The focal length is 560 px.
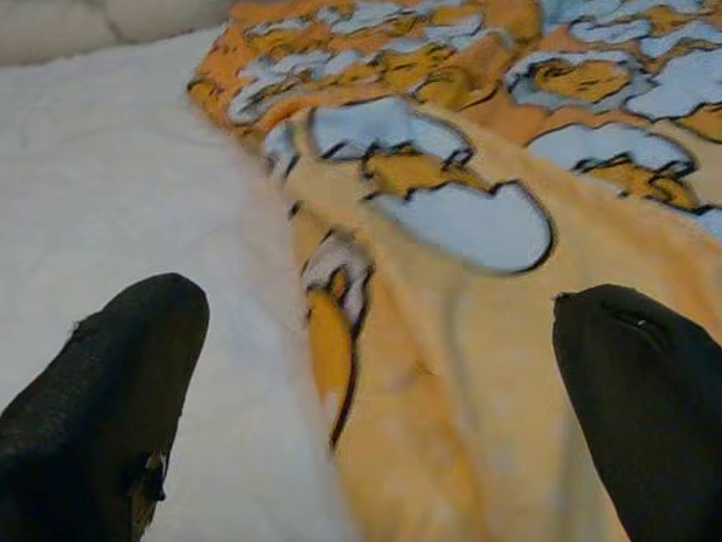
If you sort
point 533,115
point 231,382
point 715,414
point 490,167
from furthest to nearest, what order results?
point 533,115 → point 490,167 → point 231,382 → point 715,414

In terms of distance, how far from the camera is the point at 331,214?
0.37 meters

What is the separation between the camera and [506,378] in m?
0.28

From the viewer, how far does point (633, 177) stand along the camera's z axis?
0.46 metres

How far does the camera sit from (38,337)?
16.74 inches

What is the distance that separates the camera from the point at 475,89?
0.66 metres

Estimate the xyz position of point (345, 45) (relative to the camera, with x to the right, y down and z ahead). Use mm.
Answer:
(-26, -367, 910)

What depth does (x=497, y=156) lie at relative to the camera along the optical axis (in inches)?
18.85

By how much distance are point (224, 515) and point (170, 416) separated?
25.2cm

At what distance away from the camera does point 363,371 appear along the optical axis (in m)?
0.31

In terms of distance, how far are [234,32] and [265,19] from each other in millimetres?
80

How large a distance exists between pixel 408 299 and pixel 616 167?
0.891 feet

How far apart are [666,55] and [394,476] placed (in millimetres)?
644

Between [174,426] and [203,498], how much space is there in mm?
254

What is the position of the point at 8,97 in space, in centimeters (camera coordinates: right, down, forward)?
(-64.3, -31.6, 98.8)

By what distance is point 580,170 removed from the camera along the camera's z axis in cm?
47.9

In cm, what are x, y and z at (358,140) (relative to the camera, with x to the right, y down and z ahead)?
(-0.2, -11.0, 47.2)

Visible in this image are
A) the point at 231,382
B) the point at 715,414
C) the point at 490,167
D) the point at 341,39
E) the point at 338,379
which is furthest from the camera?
the point at 341,39

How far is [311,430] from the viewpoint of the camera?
32.3 cm

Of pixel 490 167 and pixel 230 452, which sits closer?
pixel 230 452

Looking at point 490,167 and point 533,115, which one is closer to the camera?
point 490,167

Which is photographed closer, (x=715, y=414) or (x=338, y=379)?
(x=715, y=414)

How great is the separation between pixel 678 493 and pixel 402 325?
235 mm
